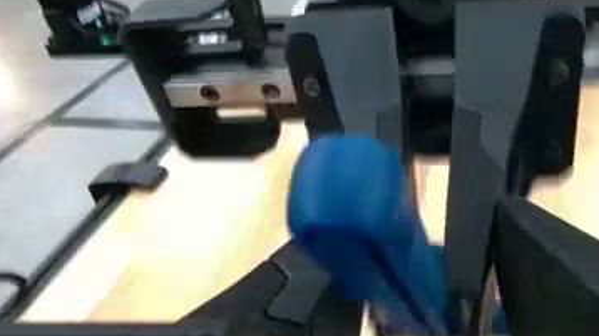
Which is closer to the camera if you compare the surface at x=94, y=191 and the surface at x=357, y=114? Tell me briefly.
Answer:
The surface at x=357, y=114, I think.
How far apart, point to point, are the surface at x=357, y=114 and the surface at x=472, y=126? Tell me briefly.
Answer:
Best guess: 2.8 cm.
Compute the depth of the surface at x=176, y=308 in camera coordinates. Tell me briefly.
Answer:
About 34.3 cm from the camera.
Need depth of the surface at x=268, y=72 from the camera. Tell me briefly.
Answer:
17.0 cm or so.
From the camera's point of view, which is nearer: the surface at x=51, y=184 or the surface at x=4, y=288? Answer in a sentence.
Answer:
The surface at x=4, y=288 is closest.
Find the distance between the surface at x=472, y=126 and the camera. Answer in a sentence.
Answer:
It's about 12.0 cm away.
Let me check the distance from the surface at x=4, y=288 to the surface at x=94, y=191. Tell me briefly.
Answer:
10.6 cm or so.
